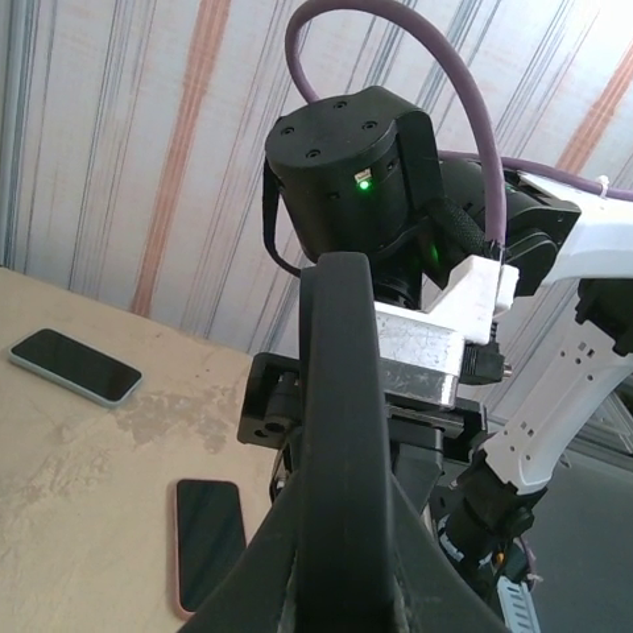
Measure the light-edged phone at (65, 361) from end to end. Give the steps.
Actual span ≈ 15.1 cm
Edges: (22, 341), (130, 392)
Apparent span = sqrt((130 - 22)^2 + (392 - 341)^2) = 119 px
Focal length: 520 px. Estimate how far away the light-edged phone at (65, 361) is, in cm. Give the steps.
Distance = focal length * actual span / apparent span = 520 * 15.1 / 119 = 66.0 cm
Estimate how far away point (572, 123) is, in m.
0.702
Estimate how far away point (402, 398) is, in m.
0.146
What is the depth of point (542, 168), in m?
0.332
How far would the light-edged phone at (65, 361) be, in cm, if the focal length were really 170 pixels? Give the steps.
Distance = focal length * actual span / apparent span = 170 * 15.1 / 119 = 21.6 cm
